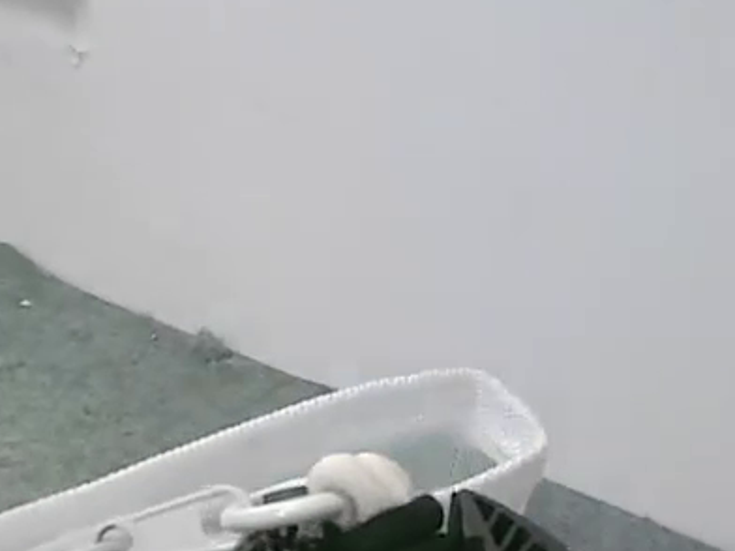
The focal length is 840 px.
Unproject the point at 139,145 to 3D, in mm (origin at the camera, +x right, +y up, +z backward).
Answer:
(-156, 89, -620)

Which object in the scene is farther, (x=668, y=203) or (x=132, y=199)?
(x=132, y=199)

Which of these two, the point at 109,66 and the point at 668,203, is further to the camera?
the point at 109,66

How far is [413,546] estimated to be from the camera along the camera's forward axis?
11.9 centimetres

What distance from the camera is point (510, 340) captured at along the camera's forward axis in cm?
51.8

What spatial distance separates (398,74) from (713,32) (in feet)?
0.593

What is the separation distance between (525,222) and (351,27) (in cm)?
15.8

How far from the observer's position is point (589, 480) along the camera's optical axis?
20.21 inches

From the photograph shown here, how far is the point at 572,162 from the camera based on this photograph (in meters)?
0.465

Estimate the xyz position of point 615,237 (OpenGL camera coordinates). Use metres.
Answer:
(0.138, 0.022, -0.463)

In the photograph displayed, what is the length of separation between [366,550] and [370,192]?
42.6 cm

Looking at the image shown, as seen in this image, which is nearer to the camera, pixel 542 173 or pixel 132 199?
pixel 542 173

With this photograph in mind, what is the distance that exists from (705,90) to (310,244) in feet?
0.858

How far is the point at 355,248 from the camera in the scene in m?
0.547

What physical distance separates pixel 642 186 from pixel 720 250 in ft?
0.178

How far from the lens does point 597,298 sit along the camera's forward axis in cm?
48.1

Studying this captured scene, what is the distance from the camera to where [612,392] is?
0.493 meters

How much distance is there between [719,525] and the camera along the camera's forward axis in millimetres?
476

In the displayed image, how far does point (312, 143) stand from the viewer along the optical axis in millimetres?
551

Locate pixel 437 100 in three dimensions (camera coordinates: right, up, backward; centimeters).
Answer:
(4.2, 10.3, -50.3)

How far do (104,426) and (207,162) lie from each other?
18.9 cm
